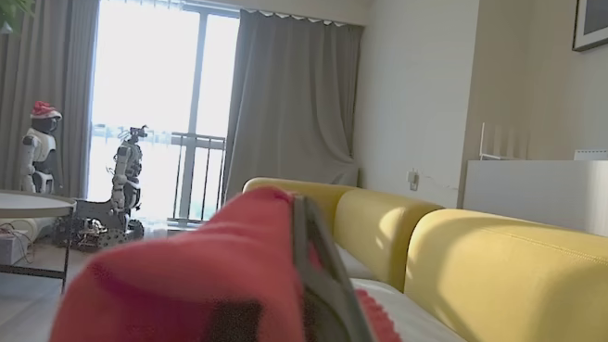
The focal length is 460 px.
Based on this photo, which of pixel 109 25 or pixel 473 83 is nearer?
pixel 473 83

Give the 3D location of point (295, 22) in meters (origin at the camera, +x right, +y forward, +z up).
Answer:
(-0.076, 3.930, 1.292)

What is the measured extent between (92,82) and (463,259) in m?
3.28

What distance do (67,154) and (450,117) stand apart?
2874mm

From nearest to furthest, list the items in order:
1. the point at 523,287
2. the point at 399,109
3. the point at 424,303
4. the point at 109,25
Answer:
1. the point at 523,287
2. the point at 424,303
3. the point at 399,109
4. the point at 109,25

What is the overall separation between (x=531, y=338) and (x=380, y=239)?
3.395 feet

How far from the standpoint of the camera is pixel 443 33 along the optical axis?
2.42 metres

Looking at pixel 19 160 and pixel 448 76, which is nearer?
pixel 448 76

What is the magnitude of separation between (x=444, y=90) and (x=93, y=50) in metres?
2.82

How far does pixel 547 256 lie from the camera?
1.06 meters

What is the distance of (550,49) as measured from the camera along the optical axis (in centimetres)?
195.9

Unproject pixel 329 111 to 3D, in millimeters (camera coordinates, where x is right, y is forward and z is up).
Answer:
(214, 3858, 499)

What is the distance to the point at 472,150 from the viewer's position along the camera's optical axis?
203.3 cm

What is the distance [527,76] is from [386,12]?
1664 mm

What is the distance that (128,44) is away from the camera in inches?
149.10

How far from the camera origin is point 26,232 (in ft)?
9.70

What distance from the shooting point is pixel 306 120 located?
12.563 ft

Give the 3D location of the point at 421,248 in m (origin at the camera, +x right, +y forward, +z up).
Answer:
(0.417, 1.683, -0.276)

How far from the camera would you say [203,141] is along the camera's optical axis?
3.95m

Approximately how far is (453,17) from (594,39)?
0.78 m

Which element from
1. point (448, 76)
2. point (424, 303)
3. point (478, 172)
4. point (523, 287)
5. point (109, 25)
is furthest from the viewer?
point (109, 25)

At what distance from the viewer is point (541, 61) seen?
2011 mm

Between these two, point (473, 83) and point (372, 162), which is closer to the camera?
point (473, 83)
